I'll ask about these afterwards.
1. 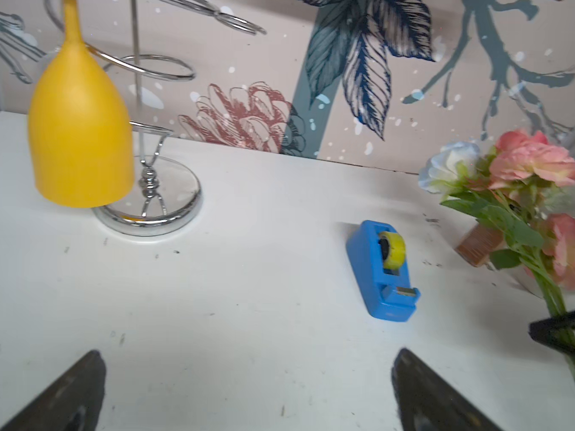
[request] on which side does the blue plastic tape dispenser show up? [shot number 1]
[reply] right
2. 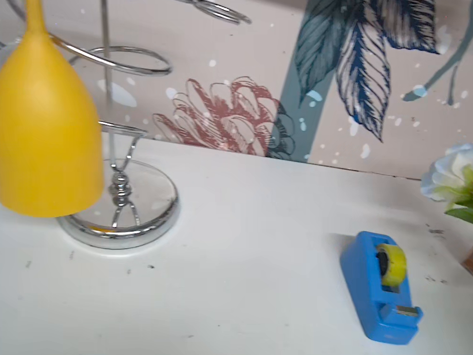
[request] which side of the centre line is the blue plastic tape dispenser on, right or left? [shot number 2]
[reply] right
